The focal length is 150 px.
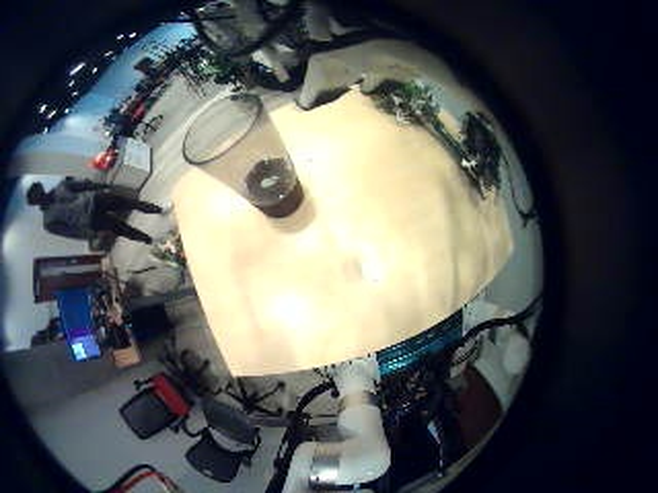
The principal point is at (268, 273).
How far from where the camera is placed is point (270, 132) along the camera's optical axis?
0.465ft

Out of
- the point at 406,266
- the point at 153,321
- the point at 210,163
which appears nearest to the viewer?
the point at 210,163

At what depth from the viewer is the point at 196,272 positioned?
0.483 meters

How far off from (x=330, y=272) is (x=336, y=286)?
3.6 cm

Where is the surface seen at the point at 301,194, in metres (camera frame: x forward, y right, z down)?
(0.322, 0.075, -0.180)

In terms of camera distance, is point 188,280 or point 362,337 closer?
point 362,337

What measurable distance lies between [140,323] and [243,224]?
6.042 ft

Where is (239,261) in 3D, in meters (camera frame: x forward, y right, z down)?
(0.421, -0.080, -0.032)

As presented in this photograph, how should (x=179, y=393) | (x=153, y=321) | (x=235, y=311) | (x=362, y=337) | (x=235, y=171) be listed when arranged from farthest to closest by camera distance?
(x=153, y=321), (x=179, y=393), (x=235, y=311), (x=362, y=337), (x=235, y=171)

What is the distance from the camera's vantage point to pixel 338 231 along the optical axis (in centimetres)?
32.6

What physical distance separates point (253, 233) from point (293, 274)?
15.0cm

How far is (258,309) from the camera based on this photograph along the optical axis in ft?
1.349

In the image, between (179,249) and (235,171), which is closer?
(235,171)

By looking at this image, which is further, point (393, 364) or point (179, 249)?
point (179, 249)

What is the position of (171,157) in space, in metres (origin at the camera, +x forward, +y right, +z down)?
(1.530, -1.304, -1.574)

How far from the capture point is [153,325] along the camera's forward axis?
4.866 feet

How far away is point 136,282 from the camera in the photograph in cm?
185.1

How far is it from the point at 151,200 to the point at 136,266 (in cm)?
100.2

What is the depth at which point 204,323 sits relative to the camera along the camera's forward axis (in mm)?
1443

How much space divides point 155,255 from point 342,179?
141.9 cm

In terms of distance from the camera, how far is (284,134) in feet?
1.135

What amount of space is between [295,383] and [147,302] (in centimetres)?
137.2

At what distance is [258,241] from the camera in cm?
39.7
